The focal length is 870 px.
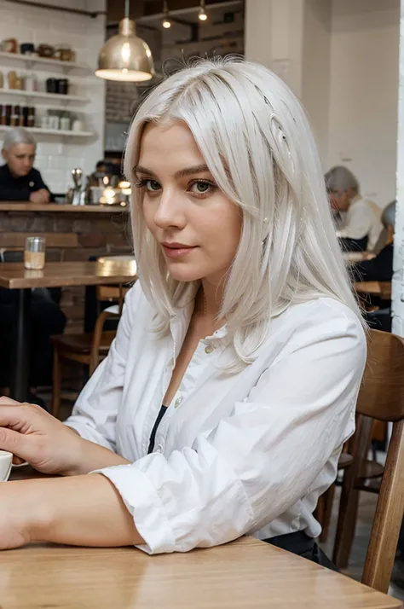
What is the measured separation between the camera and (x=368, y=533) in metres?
3.14

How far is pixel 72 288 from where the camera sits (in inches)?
230

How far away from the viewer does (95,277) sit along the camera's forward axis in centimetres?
381

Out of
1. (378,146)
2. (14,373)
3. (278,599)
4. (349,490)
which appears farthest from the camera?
(378,146)

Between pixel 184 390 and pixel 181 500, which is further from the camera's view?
pixel 184 390

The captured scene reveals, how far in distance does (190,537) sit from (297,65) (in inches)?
293

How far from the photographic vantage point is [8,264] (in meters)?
4.01

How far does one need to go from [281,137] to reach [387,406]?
47cm

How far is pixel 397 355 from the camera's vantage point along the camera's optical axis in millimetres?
1424

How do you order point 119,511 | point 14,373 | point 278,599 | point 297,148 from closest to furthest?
point 278,599 → point 119,511 → point 297,148 → point 14,373

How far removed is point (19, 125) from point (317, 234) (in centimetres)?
827

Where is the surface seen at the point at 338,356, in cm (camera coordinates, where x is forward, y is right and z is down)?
(116, 18, 7)

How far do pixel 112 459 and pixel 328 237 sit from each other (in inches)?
18.1

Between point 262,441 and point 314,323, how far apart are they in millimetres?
209

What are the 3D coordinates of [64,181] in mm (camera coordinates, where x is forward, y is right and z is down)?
(9695, -1531, -1370)

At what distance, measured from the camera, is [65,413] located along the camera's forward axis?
461 cm

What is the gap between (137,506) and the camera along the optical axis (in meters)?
1.00

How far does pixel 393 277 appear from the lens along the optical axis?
2.21 metres

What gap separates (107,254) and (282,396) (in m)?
4.84

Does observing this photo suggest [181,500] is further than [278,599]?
Yes

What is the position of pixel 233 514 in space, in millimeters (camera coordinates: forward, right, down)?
(1036, 37, 250)

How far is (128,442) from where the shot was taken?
4.64 ft

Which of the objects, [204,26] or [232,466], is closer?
[232,466]
